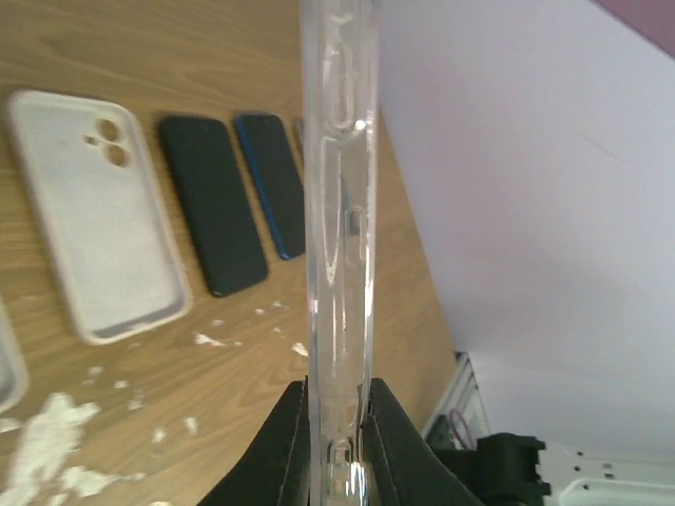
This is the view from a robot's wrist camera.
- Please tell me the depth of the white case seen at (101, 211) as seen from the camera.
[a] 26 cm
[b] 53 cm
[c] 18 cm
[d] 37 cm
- a
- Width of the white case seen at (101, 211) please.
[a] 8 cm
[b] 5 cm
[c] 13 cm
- a
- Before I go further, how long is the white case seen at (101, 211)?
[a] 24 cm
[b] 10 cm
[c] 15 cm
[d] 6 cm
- c
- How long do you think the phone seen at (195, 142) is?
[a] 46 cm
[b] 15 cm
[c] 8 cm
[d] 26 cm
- b
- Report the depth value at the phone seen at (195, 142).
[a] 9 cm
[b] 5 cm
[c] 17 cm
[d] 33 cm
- d
